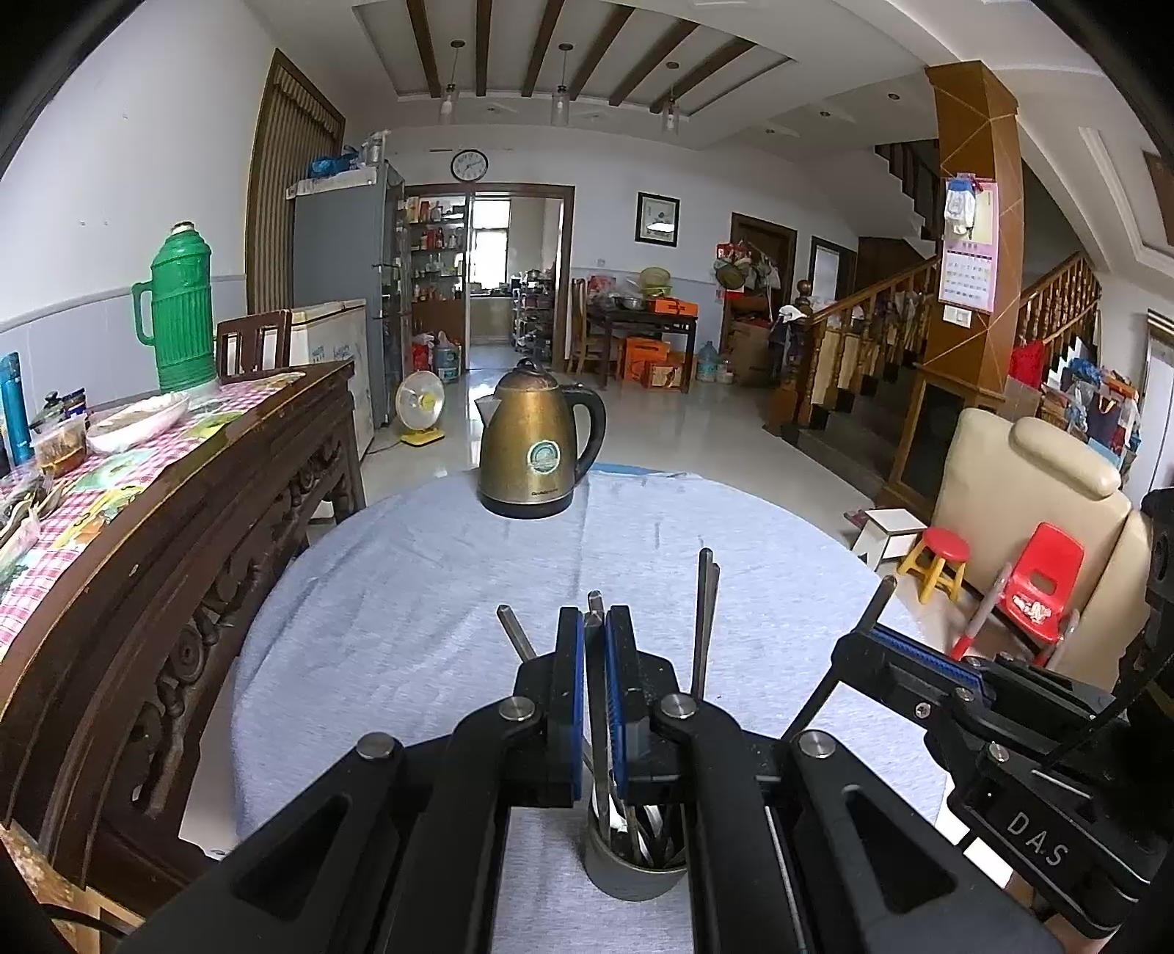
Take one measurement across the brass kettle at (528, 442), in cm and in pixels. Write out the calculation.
Real span ≈ 21.4 cm
Opposite edges: (494, 512), (558, 383)
Span in pixels = √((558 - 494)² + (512 - 383)²) = 144 px
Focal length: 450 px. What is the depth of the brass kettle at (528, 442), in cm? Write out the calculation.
Distance = focal length · real span / span in pixels = 450 · 21.4 / 144 = 66.9 cm
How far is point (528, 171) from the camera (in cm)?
342.4
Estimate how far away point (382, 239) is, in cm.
216.4
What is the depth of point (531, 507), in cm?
65.9
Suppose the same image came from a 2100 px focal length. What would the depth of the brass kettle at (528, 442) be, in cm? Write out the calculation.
Distance = focal length · real span / span in pixels = 2100 · 21.4 / 144 = 312.1 cm
